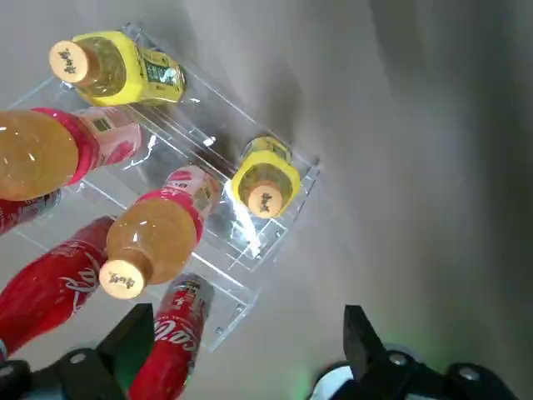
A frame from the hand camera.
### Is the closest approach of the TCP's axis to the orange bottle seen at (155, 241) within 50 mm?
Nope.

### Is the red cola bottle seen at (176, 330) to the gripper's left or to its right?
Left.

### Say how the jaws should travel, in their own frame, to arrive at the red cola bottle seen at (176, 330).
72 mm left, 72 mm down, 110 mm forward.

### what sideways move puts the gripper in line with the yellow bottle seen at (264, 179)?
3 mm right.

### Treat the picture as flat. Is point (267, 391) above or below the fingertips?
Below.

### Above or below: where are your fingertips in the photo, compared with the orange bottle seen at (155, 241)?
Below.

